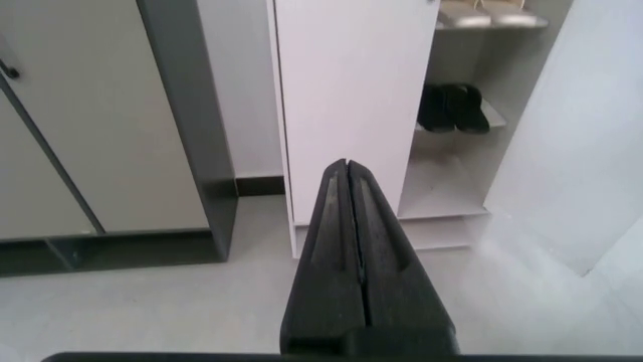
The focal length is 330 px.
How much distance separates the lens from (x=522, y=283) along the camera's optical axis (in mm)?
863

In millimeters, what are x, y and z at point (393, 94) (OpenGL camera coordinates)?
(137, 168, -605)

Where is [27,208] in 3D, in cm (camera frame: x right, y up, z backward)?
(-65.7, -5.1, -74.9)

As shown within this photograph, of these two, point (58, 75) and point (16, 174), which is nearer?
point (58, 75)

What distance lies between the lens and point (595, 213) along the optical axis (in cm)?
61.6

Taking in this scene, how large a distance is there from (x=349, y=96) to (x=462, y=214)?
46.2cm

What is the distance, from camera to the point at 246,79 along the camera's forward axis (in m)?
0.871

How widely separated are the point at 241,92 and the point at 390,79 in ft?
1.492

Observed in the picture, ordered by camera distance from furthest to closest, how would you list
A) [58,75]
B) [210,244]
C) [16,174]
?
[210,244], [16,174], [58,75]

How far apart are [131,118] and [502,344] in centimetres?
92.9

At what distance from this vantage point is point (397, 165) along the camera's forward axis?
0.714 metres

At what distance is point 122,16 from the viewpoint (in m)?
0.500

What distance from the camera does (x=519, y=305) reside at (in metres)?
0.824

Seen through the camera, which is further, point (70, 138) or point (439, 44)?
point (439, 44)

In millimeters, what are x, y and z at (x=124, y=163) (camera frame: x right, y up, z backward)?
(-395, 46, -675)

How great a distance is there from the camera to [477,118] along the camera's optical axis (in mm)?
740

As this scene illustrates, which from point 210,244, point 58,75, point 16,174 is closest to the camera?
point 58,75

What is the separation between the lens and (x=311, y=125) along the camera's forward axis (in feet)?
2.094

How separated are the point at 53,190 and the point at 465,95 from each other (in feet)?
3.149

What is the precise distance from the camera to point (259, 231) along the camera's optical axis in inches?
38.94

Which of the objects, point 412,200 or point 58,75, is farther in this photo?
point 412,200

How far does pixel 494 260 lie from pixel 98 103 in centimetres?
99.9

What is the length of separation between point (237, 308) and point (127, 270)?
1.106ft
